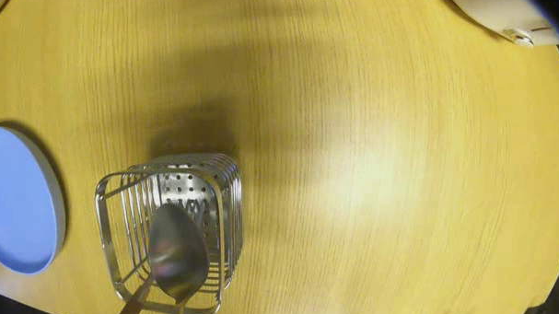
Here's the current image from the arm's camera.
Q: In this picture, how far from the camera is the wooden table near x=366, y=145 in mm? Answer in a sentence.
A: I'd estimate 227 mm.
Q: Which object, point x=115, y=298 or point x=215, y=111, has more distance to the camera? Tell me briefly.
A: point x=115, y=298
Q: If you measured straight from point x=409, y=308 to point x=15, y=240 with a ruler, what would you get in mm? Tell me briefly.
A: Estimated: 480 mm.
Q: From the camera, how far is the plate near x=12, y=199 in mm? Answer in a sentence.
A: I'd say 257 mm.
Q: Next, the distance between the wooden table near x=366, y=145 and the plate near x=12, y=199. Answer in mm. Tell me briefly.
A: Around 392 mm, point to point.
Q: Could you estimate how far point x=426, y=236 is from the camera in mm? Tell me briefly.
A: Estimated at 232 mm.
